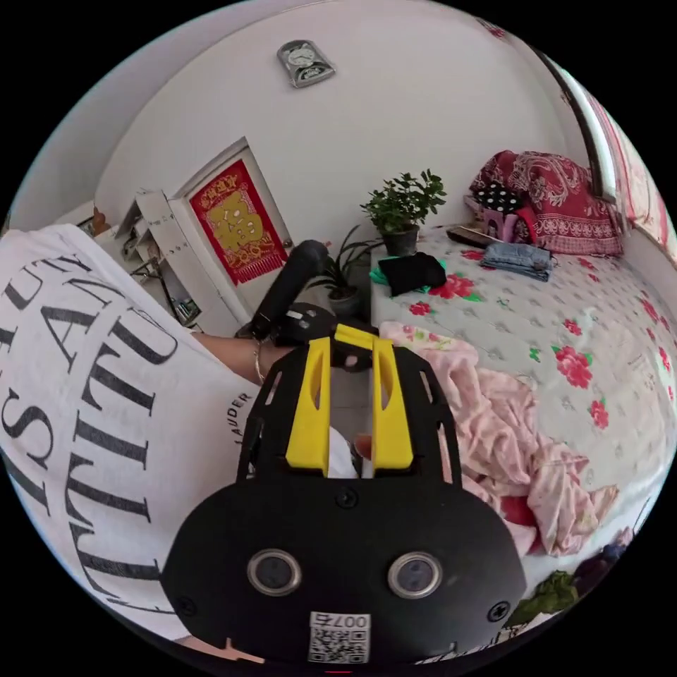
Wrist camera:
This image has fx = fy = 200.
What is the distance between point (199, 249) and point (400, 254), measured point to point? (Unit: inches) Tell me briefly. Best guess: 73.9 inches.
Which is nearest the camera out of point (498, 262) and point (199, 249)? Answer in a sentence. Point (498, 262) is the nearer one.
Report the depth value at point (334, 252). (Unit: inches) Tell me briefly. About 53.6 inches.
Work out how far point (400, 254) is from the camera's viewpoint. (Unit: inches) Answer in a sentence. Its depth is about 38.6 inches.
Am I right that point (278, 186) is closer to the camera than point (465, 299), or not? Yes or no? no
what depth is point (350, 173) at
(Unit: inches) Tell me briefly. Approximately 41.3 inches.
